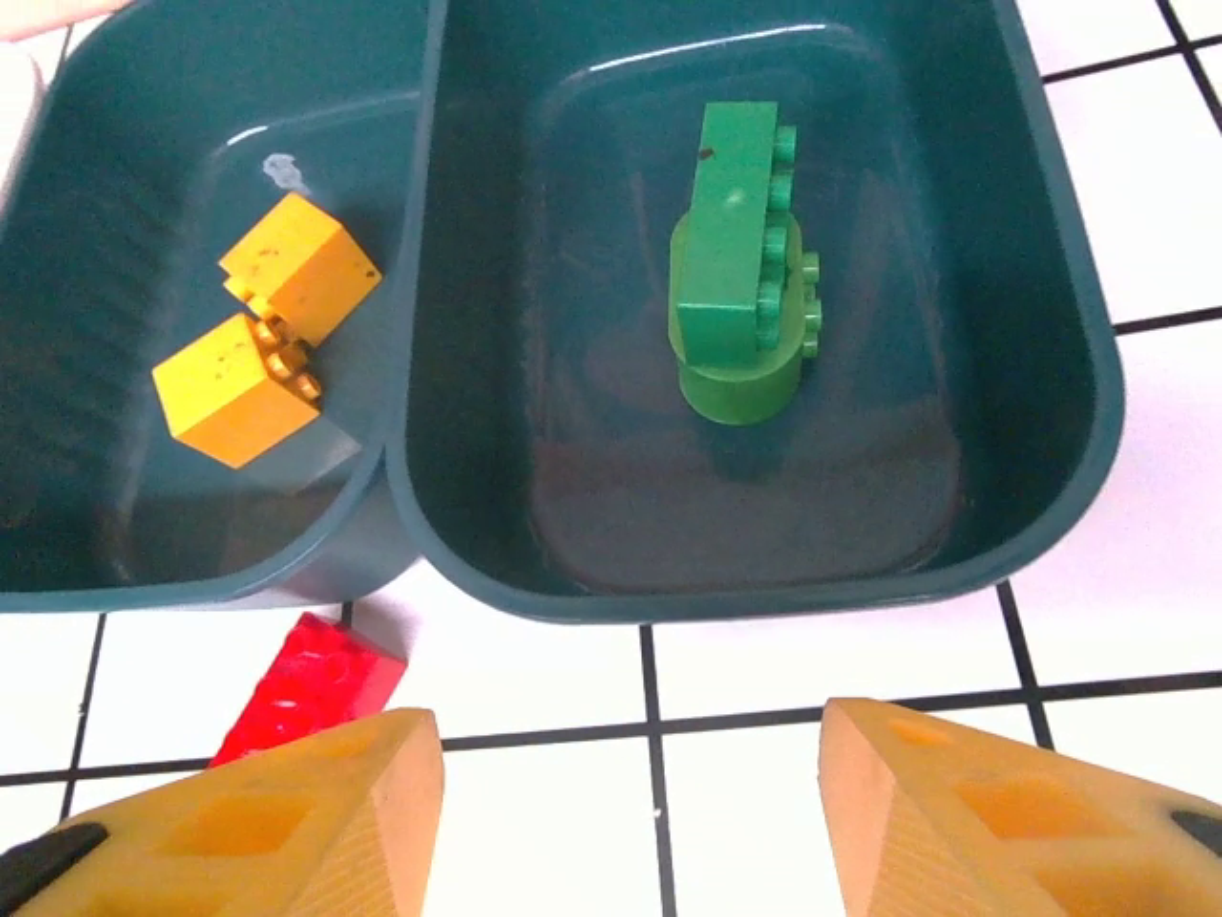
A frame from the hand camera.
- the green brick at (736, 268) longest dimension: 0.069 m
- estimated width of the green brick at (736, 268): 0.024 m
